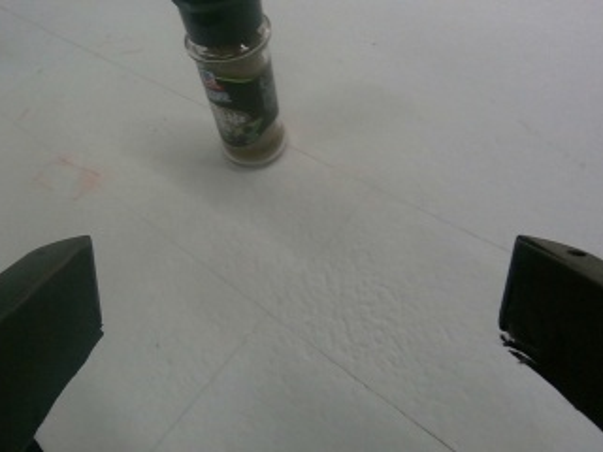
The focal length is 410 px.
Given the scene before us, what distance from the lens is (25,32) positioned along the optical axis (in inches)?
14.60

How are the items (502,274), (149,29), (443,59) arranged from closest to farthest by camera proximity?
1. (502,274)
2. (443,59)
3. (149,29)

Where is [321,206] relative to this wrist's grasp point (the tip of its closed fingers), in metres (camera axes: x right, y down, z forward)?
(0.013, -0.017, 0.117)

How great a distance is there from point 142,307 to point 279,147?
12.0 centimetres

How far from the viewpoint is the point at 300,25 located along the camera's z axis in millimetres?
331

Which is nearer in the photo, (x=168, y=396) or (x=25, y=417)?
(x=25, y=417)

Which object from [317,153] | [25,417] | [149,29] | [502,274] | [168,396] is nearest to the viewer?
[25,417]

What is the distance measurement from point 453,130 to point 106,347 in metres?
0.227

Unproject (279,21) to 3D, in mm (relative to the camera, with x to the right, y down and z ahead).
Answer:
(-18, -169, 337)

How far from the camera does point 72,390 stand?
181 millimetres

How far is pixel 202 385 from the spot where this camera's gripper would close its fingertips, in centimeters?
10.2

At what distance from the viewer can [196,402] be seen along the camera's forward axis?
0.176 metres

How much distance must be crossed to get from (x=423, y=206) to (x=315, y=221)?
0.057m

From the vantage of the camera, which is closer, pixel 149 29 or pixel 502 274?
pixel 502 274

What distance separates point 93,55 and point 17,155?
11.8 cm

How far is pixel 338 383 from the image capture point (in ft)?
0.582

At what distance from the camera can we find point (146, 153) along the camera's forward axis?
0.265 metres

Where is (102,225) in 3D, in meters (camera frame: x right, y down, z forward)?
(-0.119, -0.001, 0.234)

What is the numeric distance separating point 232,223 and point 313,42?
17.2cm

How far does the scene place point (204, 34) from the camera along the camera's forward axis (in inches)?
6.95

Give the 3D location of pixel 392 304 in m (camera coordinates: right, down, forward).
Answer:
(0.042, 0.036, 0.195)

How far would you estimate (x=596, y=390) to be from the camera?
7.7 cm

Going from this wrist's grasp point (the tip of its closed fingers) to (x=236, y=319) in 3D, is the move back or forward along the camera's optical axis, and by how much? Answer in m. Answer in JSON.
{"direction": "forward", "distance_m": 0.083}

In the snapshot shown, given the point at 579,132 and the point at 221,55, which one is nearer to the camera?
the point at 221,55

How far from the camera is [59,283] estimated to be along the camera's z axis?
2.77 inches

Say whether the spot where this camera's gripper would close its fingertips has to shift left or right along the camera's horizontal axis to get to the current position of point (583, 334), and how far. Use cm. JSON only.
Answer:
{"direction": "right", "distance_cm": 5.2}

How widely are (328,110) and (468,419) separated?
0.191 metres
